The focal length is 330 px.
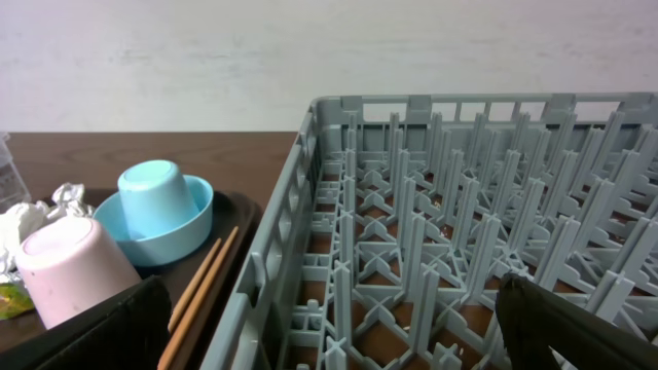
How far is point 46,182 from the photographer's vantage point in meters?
0.494

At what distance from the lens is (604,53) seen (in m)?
0.486

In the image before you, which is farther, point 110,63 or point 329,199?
point 110,63

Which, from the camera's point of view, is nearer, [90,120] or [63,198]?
[63,198]

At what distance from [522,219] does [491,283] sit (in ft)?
0.218

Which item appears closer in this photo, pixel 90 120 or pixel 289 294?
pixel 289 294

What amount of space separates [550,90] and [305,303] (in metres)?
0.503

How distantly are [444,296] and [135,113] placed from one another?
61.4 cm

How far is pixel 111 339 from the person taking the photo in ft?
0.234

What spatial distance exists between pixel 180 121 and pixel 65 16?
0.235 m

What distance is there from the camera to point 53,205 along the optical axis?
0.428m

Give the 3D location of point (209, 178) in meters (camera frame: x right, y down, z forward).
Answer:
(-0.168, -0.008, 0.480)

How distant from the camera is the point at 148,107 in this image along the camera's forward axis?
0.611m

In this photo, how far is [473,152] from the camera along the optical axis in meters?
0.439

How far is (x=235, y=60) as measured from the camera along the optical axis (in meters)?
0.549

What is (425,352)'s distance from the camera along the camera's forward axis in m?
0.232

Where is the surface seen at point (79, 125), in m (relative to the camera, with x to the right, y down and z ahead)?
(-0.483, -0.113, 0.648)
